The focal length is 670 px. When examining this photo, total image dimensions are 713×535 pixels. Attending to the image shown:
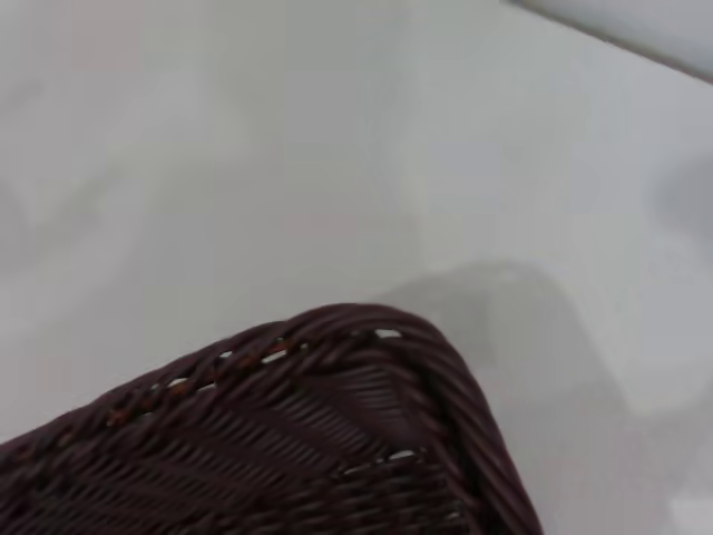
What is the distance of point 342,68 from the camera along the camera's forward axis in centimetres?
37.3

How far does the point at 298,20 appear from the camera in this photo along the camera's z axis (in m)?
0.39

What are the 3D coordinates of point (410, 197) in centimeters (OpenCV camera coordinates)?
(2.3, -3.6, 34.0)

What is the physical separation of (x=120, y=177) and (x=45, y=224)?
0.05 metres

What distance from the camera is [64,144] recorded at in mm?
394

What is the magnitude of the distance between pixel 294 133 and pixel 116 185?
0.344ft

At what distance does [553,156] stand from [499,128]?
0.101 feet

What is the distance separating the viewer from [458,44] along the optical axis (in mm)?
362

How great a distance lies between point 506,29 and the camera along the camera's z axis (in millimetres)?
357

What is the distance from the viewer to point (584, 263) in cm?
31.1

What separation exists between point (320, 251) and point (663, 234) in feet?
0.53

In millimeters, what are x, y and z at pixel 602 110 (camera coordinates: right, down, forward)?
(116, -77, 333)

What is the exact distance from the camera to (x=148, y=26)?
40.4cm

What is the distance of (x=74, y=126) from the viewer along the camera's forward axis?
396mm

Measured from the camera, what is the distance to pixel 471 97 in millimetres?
351

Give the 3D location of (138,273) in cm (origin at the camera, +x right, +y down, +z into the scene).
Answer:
(-11.8, 0.2, 35.4)

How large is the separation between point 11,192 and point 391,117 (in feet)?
0.73

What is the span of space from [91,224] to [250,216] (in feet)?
0.30
